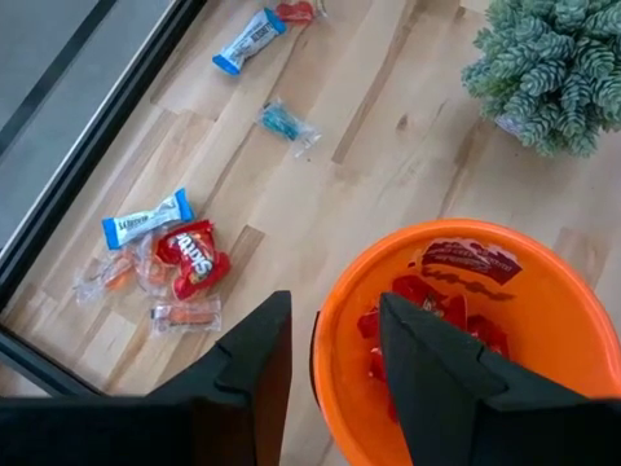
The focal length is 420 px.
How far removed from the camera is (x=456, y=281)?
0.33m

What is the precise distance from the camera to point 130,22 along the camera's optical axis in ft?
5.18

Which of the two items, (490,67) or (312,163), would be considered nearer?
(490,67)

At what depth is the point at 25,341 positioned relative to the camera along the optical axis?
15.79 inches

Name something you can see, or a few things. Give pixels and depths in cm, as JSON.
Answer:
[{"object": "orange bucket", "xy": [581, 311], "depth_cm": 24.0}]

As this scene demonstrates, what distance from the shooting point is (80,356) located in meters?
0.39

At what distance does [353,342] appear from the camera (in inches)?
12.14

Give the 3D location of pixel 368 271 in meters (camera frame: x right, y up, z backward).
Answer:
(0.035, -0.024, -0.260)

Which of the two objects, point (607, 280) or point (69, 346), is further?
point (69, 346)

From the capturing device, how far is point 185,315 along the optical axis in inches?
15.05

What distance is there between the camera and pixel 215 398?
5.7 centimetres

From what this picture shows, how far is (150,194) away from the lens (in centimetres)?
43.2

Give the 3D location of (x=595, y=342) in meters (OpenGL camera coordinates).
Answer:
(0.158, -0.061, -0.235)

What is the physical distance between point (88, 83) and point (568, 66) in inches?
64.41

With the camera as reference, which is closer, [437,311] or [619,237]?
[437,311]

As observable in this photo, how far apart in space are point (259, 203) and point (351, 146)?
0.11m

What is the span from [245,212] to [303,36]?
0.21m

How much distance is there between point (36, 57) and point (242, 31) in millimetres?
1552
